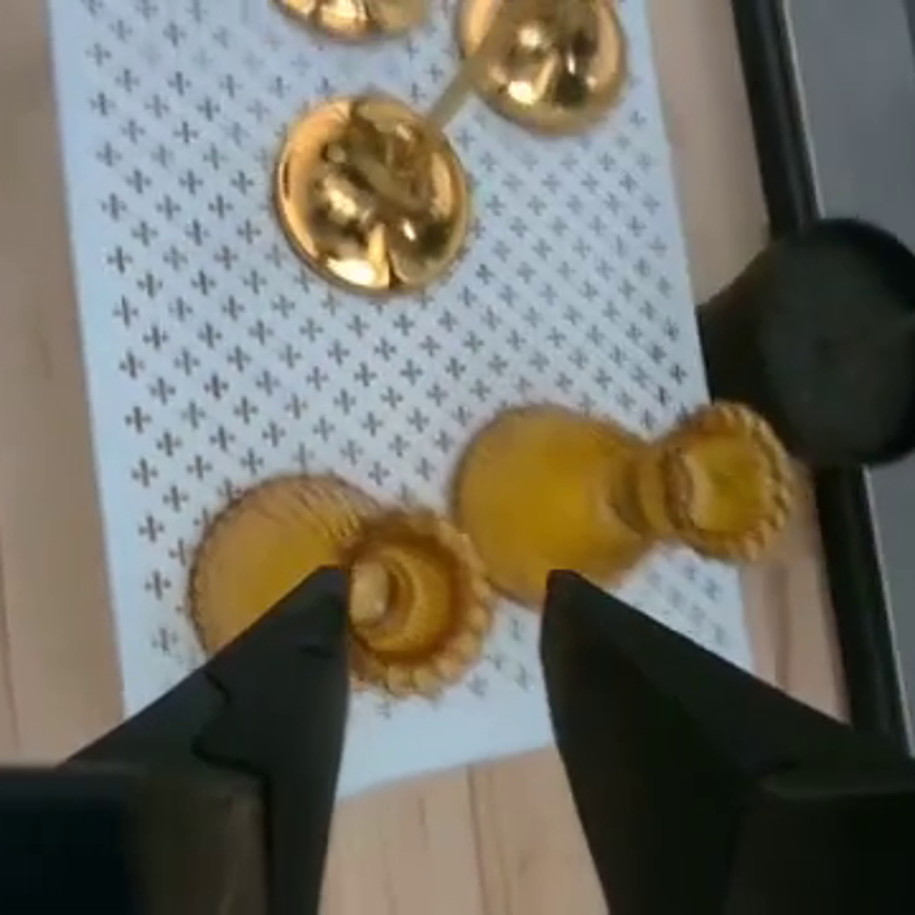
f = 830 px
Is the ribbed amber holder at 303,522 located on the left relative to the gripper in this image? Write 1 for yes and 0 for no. 1
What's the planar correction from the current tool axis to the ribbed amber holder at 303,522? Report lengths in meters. left by 0.030 m / down by 0.041 m
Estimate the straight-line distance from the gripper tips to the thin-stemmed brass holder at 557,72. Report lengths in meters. 0.240 m
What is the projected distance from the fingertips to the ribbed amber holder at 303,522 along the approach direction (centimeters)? 11.3 cm
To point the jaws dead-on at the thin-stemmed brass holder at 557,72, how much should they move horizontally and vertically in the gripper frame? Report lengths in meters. right by 0.053 m / up by 0.082 m
